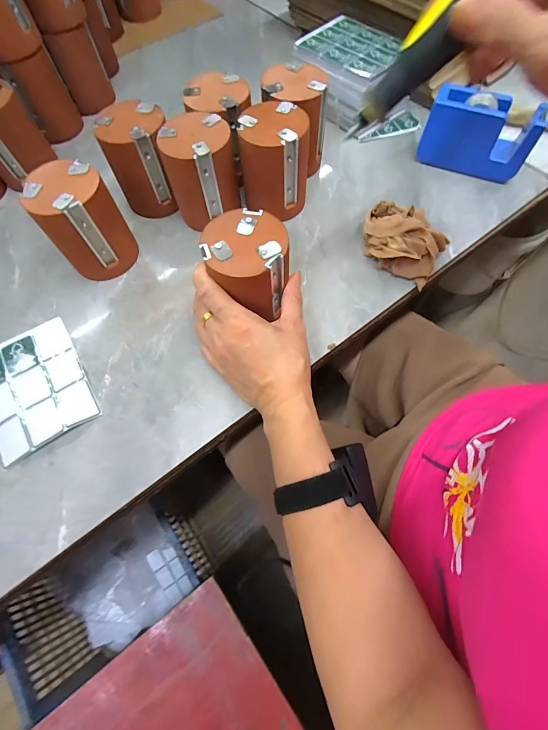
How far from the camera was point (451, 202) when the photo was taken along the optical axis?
451 millimetres

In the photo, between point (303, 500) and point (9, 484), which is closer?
point (303, 500)

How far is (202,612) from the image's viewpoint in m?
0.484

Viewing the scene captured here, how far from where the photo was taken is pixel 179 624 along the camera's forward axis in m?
0.480

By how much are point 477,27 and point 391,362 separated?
0.320 m

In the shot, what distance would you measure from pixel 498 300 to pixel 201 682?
125.9cm

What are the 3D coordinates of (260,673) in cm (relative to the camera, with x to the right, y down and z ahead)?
(-1.9, 41.5, 45.5)

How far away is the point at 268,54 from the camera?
1.929ft

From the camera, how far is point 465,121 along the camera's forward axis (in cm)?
41.4

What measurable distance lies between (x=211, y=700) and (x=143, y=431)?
15.46 inches

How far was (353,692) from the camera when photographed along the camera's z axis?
191 millimetres

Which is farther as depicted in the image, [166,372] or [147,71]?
[147,71]

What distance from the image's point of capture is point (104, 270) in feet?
1.308

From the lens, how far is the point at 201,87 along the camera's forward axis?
0.392m

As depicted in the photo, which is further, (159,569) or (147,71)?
(159,569)

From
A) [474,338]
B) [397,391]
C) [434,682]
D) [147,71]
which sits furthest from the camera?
[474,338]

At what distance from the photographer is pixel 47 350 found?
367 mm

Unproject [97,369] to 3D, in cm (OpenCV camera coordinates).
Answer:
(-18.6, 0.5, 35.7)

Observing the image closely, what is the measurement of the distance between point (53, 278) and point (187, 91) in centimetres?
26.9

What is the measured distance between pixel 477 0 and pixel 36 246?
1.589 feet

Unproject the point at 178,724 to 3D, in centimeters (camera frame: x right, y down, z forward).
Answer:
(-12.2, 45.7, 43.0)

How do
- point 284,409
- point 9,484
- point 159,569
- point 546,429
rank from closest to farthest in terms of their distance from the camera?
1. point 546,429
2. point 284,409
3. point 9,484
4. point 159,569

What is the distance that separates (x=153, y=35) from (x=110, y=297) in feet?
2.081
